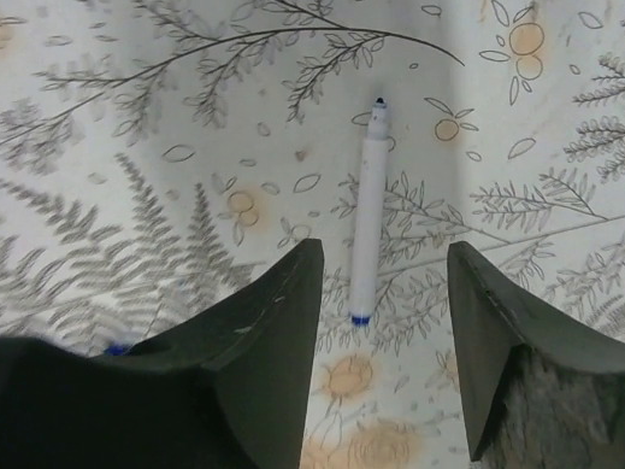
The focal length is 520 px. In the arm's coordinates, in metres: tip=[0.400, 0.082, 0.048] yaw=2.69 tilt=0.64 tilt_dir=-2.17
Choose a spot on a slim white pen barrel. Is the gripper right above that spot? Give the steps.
Slim white pen barrel: pixel (373, 145)
Where the gripper would land: (373, 209)
Error right in the picture ~ 0.001 m
Error up in the picture ~ 0.024 m
Picture right, in the arm's axes = (cos(yaw), sin(yaw)) = (cos(2.69), sin(2.69)) = (-0.900, 0.436)
Picture up, in the arm's axes = (-sin(yaw), cos(yaw)) = (-0.436, -0.900)
Move = error right * picture right + error up * picture up = 0.001 * (-0.900, 0.436) + 0.024 * (-0.436, -0.900) = (-0.011, -0.021) m
New position = tip + move = (0.400, 0.082) + (-0.011, -0.021) = (0.389, 0.061) m
Length of the move = sqrt((-0.011)**2 + (-0.021)**2) = 0.024 m
Lined up (within 0.02 m)? 0.024 >= 0.02, so no
